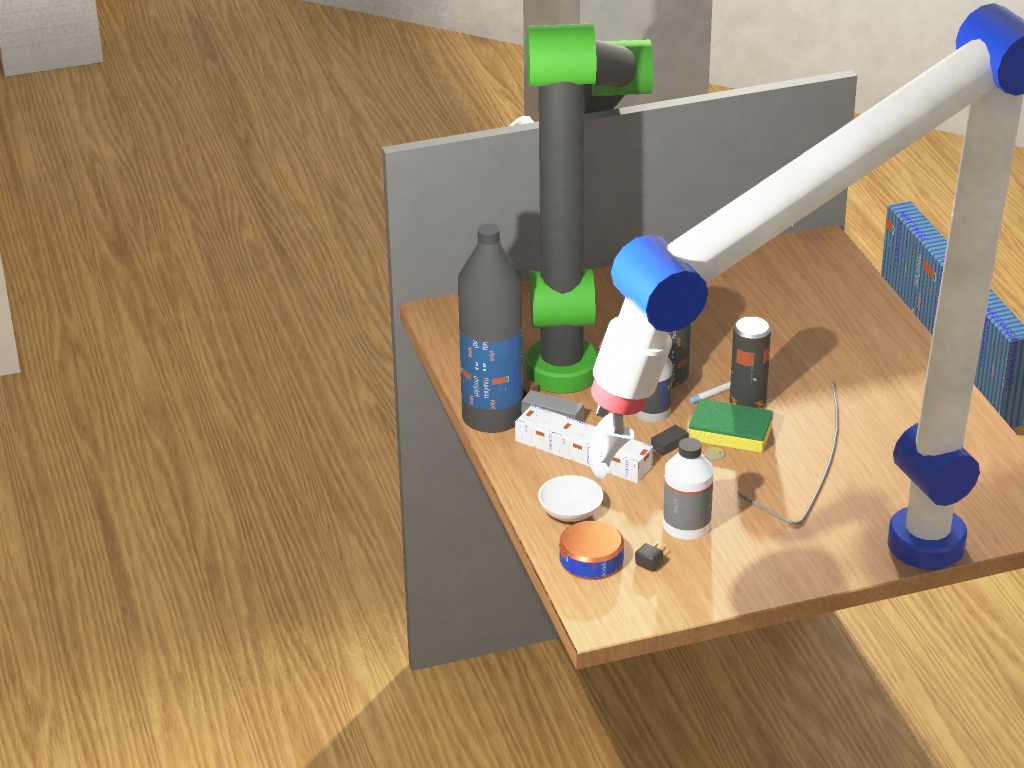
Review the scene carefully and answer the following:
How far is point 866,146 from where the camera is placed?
2.499 meters

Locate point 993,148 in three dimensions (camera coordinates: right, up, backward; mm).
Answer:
(557, 273, -2598)

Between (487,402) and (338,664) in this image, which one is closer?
(487,402)

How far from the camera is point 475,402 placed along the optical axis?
10.378ft

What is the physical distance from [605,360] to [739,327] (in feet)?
2.192

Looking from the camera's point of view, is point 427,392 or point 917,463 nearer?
point 917,463

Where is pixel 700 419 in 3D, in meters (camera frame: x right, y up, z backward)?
(0.266, -0.050, -3.161)

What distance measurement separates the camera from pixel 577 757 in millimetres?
3720

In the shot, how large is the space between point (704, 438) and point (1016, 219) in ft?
7.177

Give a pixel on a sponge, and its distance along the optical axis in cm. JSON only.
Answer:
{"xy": [731, 425], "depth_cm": 314.8}

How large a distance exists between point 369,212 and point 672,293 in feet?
9.129

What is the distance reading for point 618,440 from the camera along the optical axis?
2.538 metres

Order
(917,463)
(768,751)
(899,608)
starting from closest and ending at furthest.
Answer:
(917,463) < (768,751) < (899,608)

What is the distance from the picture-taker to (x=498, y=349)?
10.187 ft

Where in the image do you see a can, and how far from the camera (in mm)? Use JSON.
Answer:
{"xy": [591, 549], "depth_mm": 2916}

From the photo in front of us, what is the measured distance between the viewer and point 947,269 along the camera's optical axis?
271.2 centimetres

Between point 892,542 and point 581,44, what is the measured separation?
0.776 m

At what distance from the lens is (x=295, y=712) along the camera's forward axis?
3.816m

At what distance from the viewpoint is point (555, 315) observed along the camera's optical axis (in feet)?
10.479
